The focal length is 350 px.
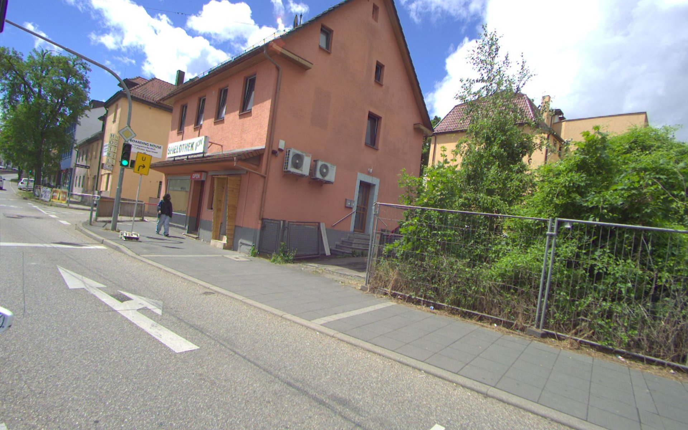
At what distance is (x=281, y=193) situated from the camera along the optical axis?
12.0 m

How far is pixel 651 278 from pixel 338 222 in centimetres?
981

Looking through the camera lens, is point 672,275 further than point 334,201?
No

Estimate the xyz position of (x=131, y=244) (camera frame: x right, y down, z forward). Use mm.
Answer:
(-6361, 562, 10507)

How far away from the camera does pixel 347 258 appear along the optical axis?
13.0 m

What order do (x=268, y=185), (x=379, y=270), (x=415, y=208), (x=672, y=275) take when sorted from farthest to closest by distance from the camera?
(x=268, y=185)
(x=379, y=270)
(x=415, y=208)
(x=672, y=275)

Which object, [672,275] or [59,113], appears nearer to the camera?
[672,275]

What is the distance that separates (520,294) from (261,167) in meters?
8.35

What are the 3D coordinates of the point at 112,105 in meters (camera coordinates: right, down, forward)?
(-19.21, -9.42, 29.11)

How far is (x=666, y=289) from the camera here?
5413 mm

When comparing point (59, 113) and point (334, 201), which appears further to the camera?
point (59, 113)

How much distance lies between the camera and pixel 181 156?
48.1ft

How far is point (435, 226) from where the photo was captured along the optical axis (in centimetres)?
810

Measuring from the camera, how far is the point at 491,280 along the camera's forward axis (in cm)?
668

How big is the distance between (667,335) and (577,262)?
1.48 metres

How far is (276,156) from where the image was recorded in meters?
11.8

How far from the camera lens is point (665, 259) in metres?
5.58

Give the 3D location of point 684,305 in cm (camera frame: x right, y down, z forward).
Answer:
(484, 111, 505)

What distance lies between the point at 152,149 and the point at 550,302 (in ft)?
98.4

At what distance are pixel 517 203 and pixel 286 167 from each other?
23.3 feet

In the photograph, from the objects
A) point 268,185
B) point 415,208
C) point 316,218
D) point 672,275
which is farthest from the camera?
point 316,218

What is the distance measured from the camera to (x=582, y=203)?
242 inches

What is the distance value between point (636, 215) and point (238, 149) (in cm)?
1142
